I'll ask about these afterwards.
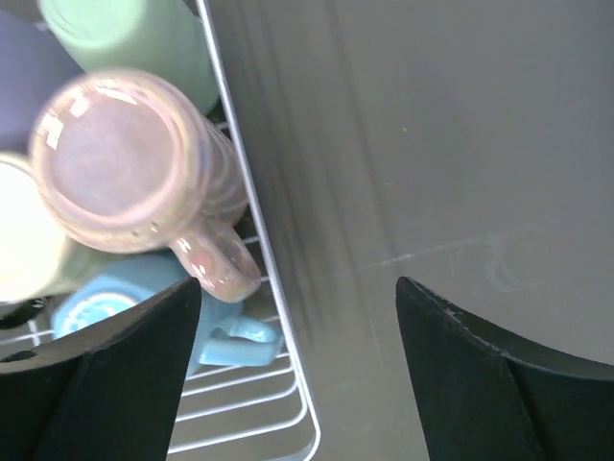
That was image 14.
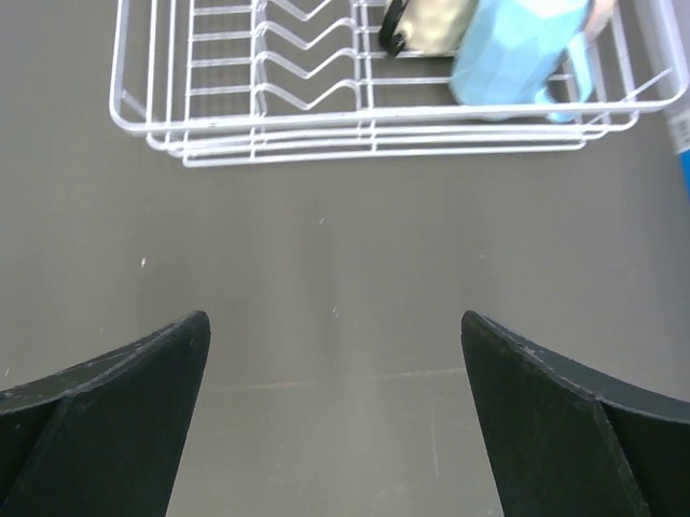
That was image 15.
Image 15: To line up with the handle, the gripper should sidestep right.
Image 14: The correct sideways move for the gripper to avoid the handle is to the right.
